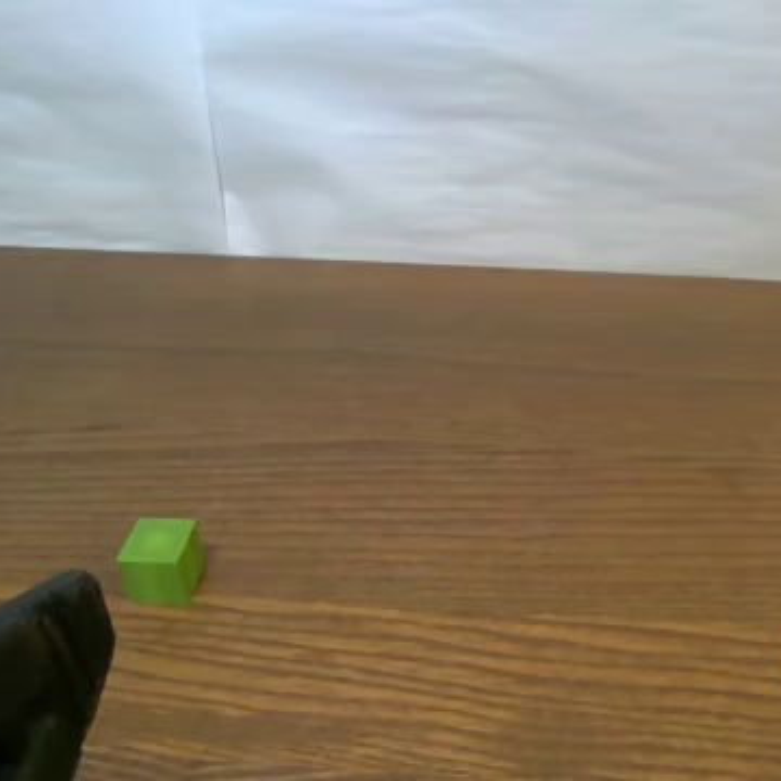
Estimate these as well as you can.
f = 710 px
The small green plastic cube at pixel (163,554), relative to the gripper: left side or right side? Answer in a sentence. With respect to the fingers, the small green plastic cube at pixel (163,554) is located on the left.
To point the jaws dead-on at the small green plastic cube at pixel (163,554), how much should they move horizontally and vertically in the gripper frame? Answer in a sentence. To line the gripper up with the small green plastic cube at pixel (163,554) in its own frame, it should move 4.9 inches to the left and 5.0 inches down.
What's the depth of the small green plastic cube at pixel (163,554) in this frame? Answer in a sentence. The estimated depth of the small green plastic cube at pixel (163,554) from the camera is 11.8 inches.
